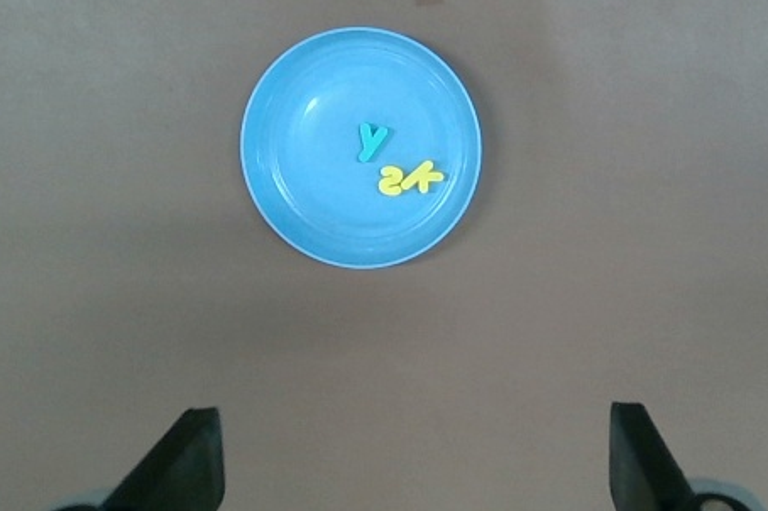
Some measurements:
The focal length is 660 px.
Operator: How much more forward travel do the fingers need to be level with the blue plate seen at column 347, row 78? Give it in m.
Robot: 0.395 m.
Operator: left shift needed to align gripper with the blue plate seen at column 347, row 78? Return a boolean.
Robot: True
